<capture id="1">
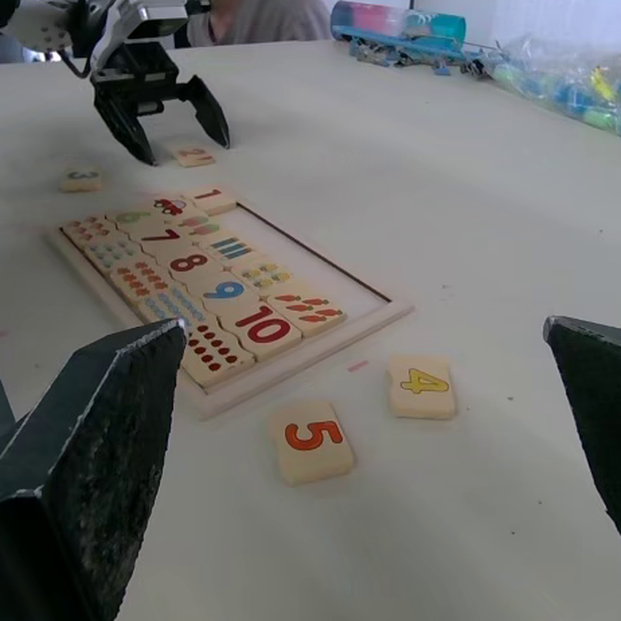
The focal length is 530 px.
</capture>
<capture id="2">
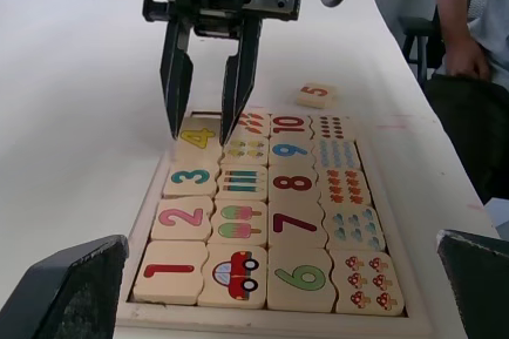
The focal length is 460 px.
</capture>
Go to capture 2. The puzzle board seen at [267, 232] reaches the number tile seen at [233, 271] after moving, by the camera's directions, 16 mm to the left, 15 mm down and 26 mm back.
